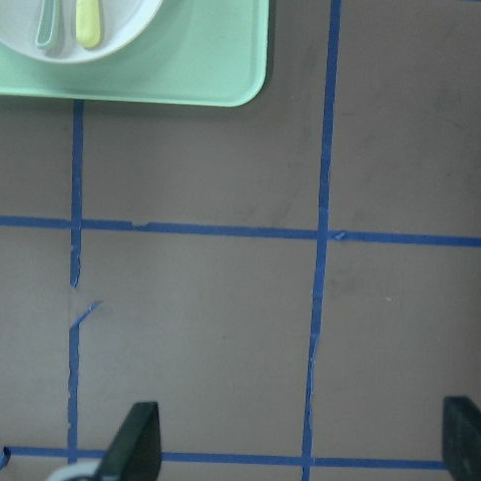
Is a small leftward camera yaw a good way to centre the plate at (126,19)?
Yes.

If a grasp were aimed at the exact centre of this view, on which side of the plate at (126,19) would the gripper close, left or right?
Right.

